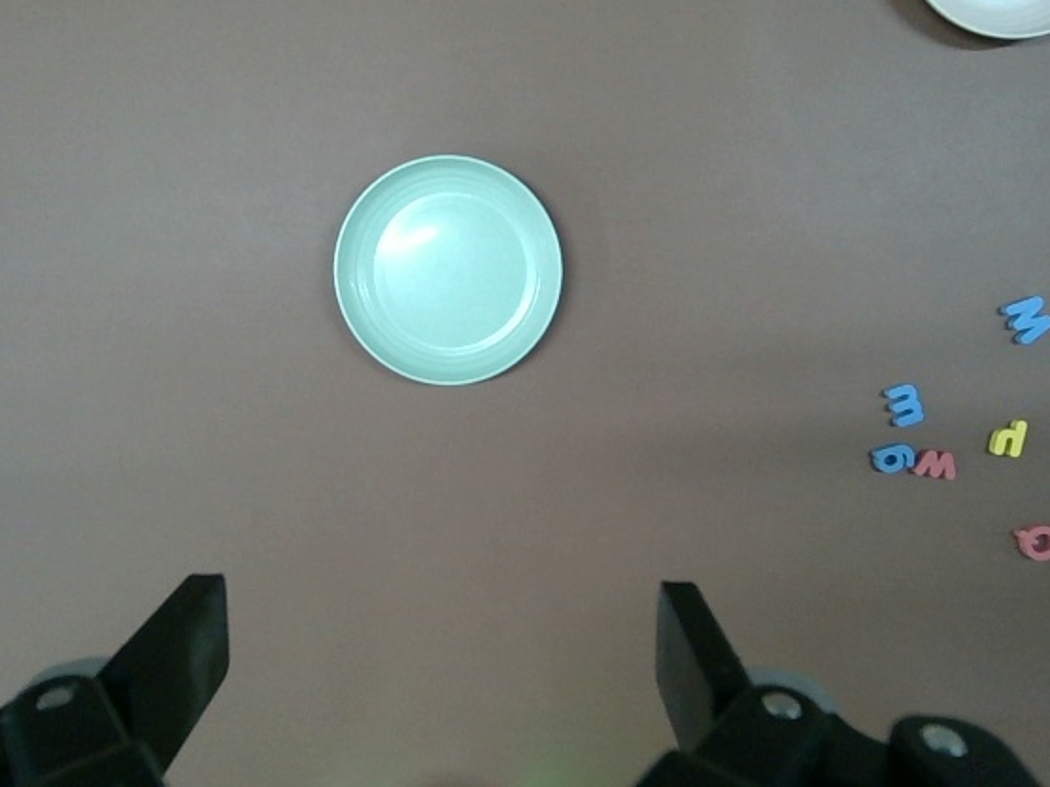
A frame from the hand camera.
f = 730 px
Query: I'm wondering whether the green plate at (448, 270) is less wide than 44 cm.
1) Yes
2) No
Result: 1)
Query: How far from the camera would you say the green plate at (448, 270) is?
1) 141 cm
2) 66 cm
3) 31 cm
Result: 2)
